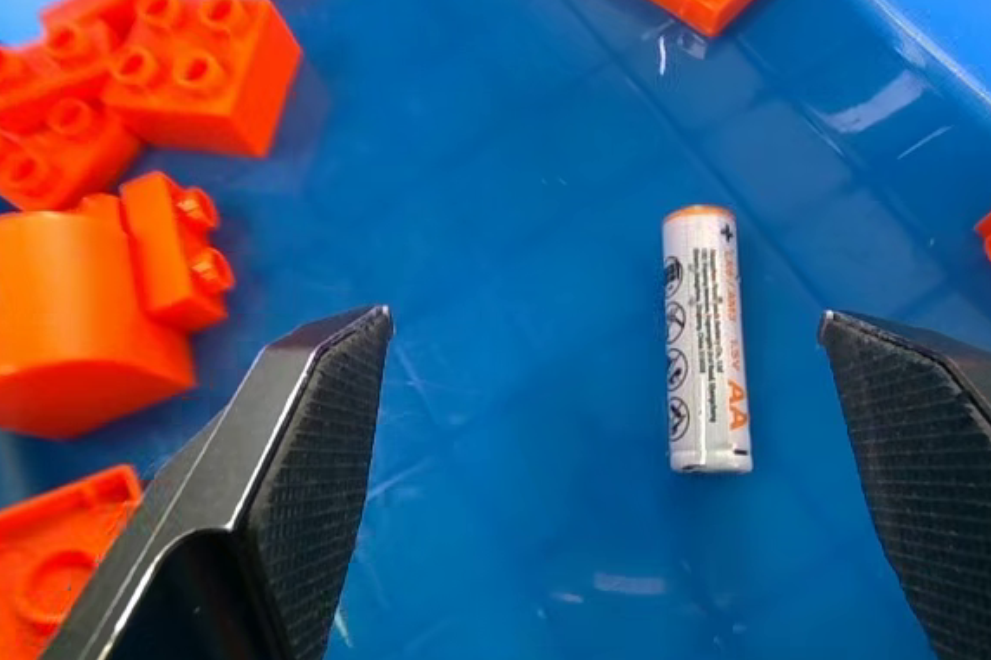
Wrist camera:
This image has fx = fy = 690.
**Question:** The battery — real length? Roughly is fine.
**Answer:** 5 cm.

